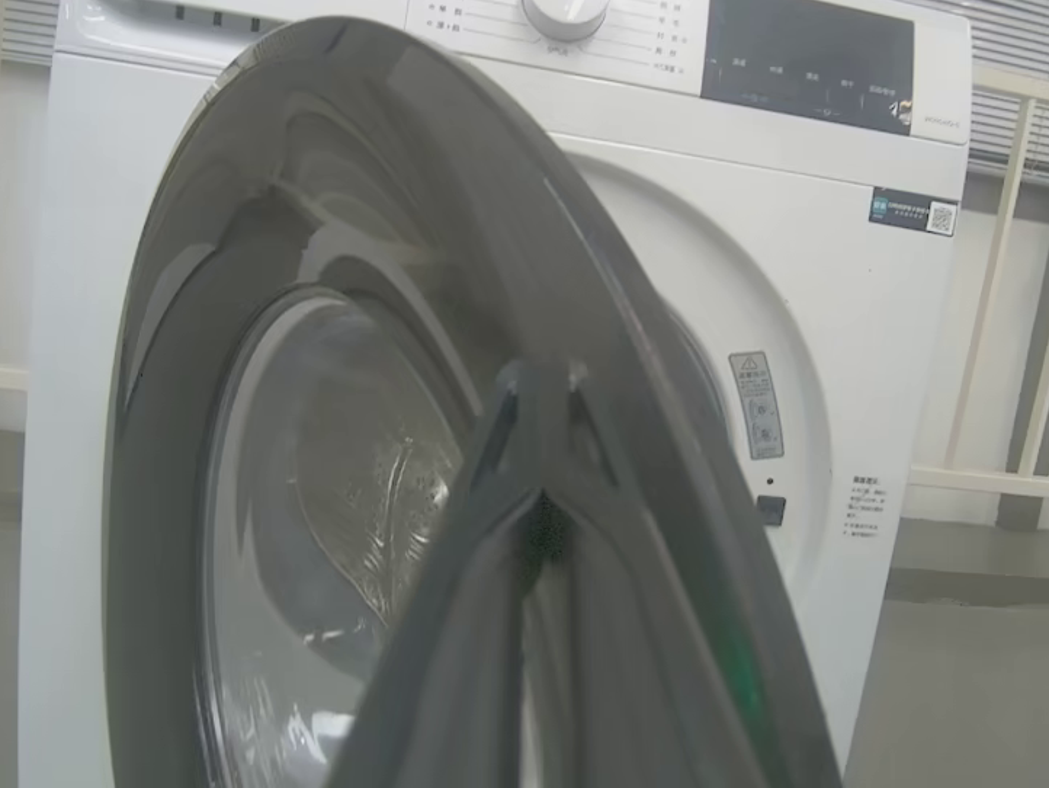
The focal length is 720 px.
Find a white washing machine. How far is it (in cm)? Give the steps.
Position in the image: (779, 175)
Edges: (33, 310), (913, 438)
Size in pixels = sqrt((913 - 33)**2 + (438 - 310)**2) = 889 px
Physical size ~ 58.8 cm
Depth = focal length * physical size / size in pixels = 720 * 58.8 / 889 = 47.6 cm
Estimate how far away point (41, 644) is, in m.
0.46
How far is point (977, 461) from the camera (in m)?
1.60
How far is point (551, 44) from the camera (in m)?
0.46
